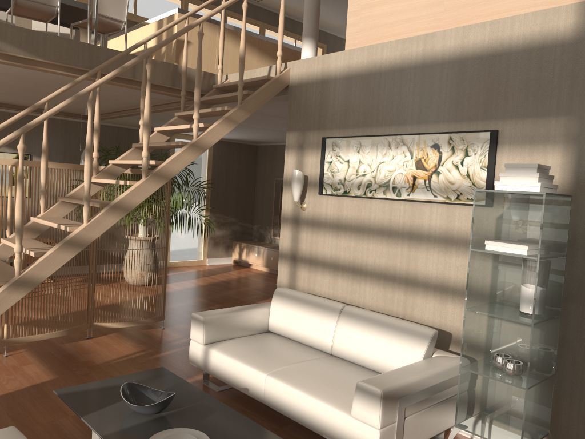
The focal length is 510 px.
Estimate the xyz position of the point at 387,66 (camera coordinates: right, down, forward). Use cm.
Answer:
(72, -116, 384)

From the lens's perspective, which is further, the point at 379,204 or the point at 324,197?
the point at 324,197

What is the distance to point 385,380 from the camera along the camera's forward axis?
8.65ft

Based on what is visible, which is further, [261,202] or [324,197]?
[261,202]

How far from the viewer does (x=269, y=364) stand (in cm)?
330

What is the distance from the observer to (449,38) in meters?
3.47

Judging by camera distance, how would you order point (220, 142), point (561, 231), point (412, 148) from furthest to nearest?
point (220, 142) > point (412, 148) > point (561, 231)

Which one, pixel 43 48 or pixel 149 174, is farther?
pixel 43 48

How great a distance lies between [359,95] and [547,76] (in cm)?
144

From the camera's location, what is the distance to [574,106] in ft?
9.49

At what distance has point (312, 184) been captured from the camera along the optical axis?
14.5 ft

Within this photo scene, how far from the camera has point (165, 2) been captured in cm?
859

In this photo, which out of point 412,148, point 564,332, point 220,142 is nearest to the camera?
point 564,332

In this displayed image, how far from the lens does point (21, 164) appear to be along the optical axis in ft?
10.5

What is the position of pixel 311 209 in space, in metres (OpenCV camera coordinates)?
(0.17, -0.09, 4.43)

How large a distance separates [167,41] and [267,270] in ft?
19.5

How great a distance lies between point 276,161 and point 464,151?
664cm

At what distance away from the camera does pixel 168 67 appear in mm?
4976

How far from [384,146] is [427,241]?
2.60ft

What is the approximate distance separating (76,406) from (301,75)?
3162mm

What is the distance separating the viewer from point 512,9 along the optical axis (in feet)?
11.0

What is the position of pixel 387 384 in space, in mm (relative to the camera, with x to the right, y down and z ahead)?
(481, 842, 2580)

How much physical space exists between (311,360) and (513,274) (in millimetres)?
1398
